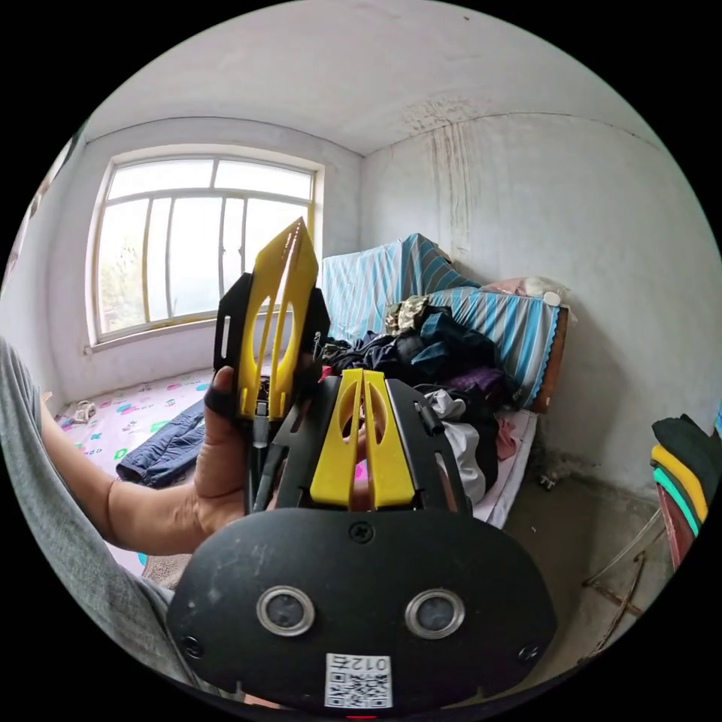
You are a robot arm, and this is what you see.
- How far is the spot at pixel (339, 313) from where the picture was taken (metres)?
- ~2.41 m.
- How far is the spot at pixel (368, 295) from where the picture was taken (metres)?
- ~1.99 m.
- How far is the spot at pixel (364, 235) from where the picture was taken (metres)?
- ~2.97 m.
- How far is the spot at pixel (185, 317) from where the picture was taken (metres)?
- ~1.97 m.
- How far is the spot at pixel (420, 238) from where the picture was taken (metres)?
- ~1.56 m.
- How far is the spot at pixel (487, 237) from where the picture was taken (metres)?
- ~1.73 m.
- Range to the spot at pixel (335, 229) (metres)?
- ~2.72 m.
